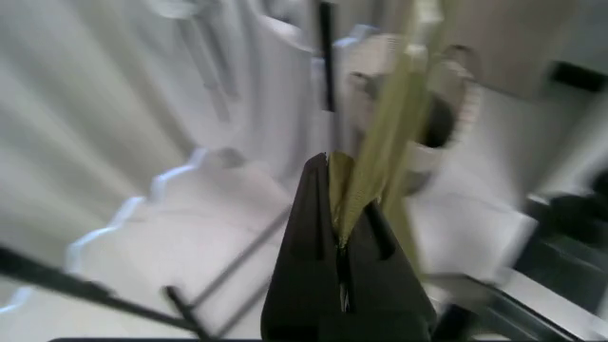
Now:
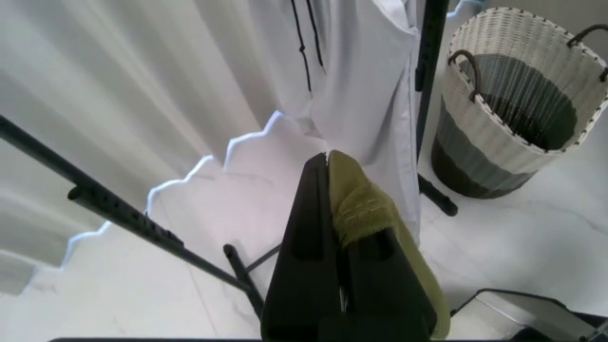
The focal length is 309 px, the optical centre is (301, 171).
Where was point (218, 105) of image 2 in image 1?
[139, 145]
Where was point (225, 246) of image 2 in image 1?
[165, 287]
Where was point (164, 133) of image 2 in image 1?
[82, 181]
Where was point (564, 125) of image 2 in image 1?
[445, 125]
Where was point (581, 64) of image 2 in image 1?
[449, 77]
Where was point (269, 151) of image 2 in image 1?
[196, 186]
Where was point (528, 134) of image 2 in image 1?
[427, 137]
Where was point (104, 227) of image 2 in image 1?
[18, 299]
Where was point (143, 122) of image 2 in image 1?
[56, 172]
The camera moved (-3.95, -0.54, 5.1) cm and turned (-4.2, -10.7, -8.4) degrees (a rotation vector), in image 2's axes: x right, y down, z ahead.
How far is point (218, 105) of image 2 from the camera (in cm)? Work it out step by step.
In image 1: (139, 145)
Lens distortion: small
Without the rotation = (139, 145) rotated by (4.2, 10.7, 8.4) degrees = (212, 107)
Parallax in x = 212 − 218 = -6 px, too small to triangulate
Estimated depth ≈ 122.2 cm
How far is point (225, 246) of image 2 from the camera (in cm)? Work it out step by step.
In image 1: (165, 287)
Lens distortion: small
Without the rotation = (165, 287) rotated by (4.2, 10.7, 8.4) degrees = (219, 240)
Parallax in x = 219 − 225 = -6 px, too small to triangulate
Estimated depth ≈ 112.0 cm
